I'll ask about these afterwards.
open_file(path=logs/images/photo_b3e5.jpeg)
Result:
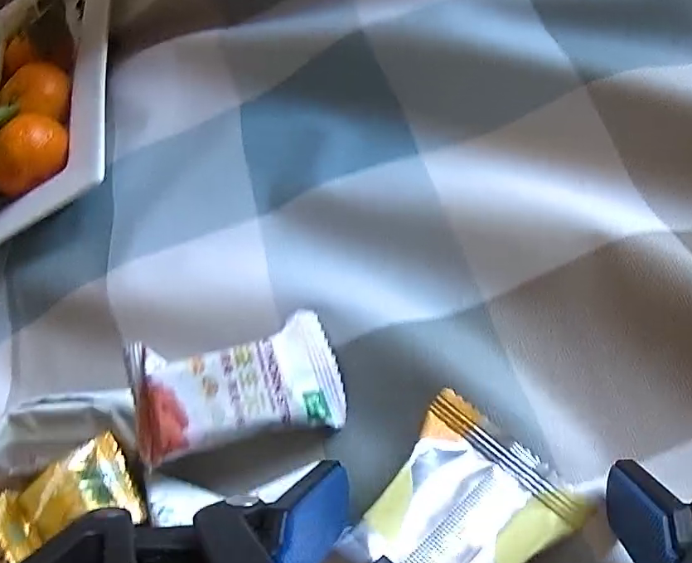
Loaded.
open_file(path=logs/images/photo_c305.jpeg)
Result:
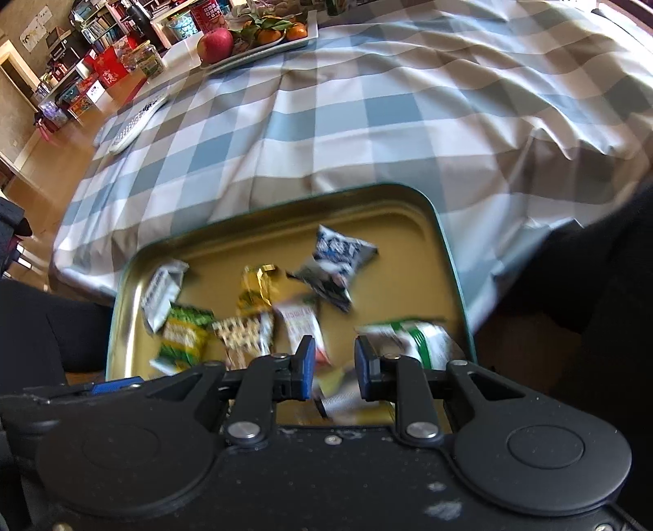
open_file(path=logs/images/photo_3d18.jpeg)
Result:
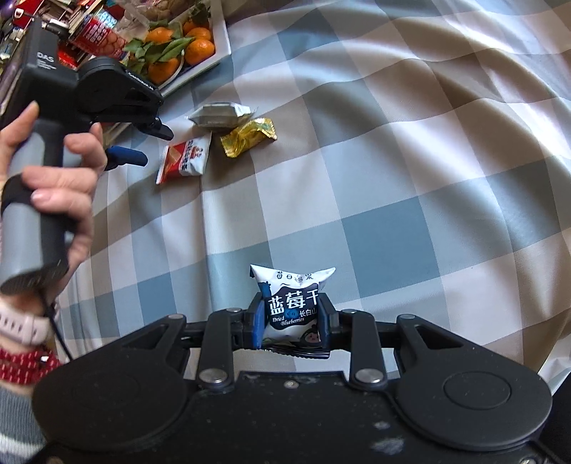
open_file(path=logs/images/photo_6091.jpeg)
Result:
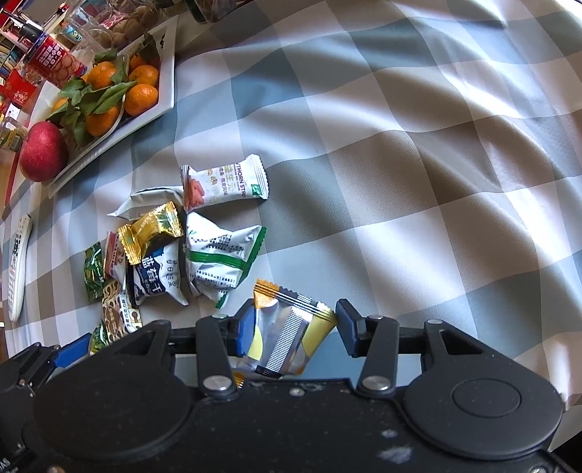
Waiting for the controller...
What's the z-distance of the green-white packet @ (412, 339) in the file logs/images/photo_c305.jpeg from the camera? roughly 17.0 centimetres
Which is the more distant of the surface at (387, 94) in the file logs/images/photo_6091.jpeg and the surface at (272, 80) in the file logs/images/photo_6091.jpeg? the surface at (272, 80) in the file logs/images/photo_6091.jpeg
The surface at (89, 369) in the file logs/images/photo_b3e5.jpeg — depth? roughly 21.6 centimetres
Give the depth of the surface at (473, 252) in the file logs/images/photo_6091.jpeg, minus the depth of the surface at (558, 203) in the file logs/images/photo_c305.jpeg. -10.2 centimetres
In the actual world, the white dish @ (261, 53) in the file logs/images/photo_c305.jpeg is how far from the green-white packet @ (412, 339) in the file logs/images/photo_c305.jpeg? roughly 57.0 centimetres
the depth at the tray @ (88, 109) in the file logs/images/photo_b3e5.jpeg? roughly 25.5 centimetres
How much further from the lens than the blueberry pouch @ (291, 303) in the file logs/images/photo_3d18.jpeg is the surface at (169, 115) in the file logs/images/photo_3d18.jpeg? roughly 17.2 centimetres
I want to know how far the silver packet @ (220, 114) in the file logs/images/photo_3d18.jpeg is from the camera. roughly 23.2 centimetres
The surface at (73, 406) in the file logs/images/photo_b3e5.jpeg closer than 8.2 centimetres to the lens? no
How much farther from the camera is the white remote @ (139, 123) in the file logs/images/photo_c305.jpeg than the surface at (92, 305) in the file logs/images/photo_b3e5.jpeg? 23.7 centimetres
